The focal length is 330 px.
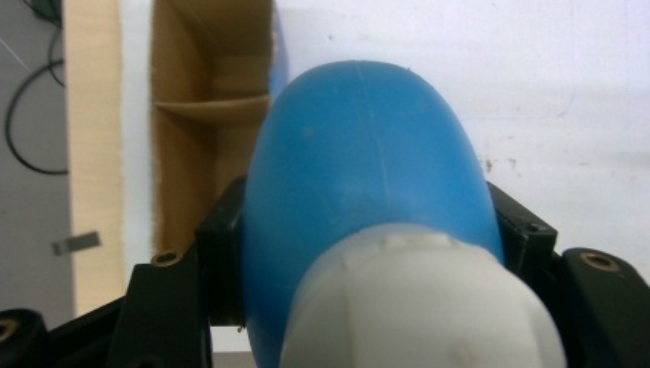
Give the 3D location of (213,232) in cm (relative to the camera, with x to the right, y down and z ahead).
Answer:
(-2.5, 1.1, 7.4)

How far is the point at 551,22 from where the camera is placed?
0.437m

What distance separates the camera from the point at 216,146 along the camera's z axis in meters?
0.423

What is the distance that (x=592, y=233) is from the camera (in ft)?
1.449

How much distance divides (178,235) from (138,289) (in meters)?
0.275

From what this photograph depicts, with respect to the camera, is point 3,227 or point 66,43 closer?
point 66,43

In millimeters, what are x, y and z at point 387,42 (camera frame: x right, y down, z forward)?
(81, -187, 435)

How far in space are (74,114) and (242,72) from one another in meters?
0.244

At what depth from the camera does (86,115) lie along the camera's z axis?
45.3 cm

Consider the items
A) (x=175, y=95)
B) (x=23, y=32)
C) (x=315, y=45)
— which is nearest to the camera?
(x=175, y=95)

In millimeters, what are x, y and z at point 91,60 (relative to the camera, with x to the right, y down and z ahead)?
(-320, -169, 451)

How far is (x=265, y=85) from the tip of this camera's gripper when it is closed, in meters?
0.356

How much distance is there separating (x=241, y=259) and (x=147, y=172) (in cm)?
42.6

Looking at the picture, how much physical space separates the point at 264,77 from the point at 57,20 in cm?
111.9

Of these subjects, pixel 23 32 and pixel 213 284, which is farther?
pixel 23 32

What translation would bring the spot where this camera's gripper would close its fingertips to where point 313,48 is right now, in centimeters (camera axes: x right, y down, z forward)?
(-2.5, -18.5, 32.1)

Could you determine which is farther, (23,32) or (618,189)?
(23,32)

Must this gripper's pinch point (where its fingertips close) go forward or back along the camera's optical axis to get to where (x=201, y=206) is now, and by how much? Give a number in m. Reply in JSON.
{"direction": "forward", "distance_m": 0.262}

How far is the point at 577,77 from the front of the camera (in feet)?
1.438

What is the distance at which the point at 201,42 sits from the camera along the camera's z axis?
14.77 inches

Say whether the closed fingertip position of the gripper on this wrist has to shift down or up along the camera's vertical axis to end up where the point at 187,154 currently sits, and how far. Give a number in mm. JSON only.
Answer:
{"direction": "up", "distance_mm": 38}

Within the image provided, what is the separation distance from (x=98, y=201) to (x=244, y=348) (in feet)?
0.928

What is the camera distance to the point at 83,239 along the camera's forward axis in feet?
1.499

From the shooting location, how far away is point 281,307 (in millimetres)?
70

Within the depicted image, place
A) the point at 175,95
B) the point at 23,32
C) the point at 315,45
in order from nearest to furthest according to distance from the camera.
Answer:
the point at 175,95
the point at 315,45
the point at 23,32

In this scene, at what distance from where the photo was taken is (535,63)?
0.437 m

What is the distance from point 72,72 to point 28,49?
0.963 metres
